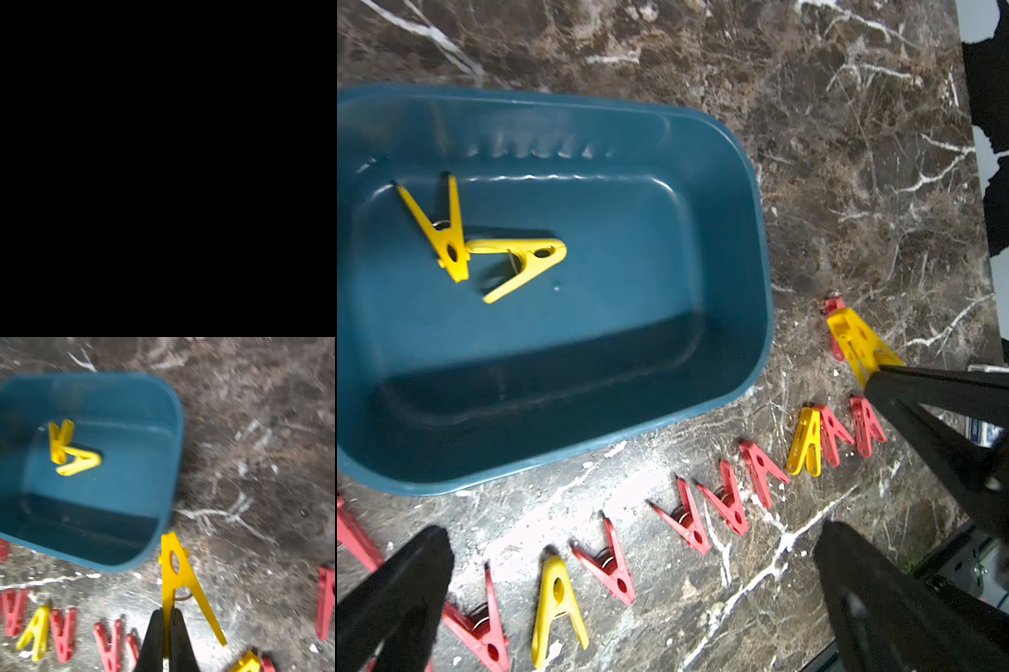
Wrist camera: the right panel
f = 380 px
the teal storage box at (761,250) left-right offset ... right by 84 mm
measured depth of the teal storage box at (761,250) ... 241 mm
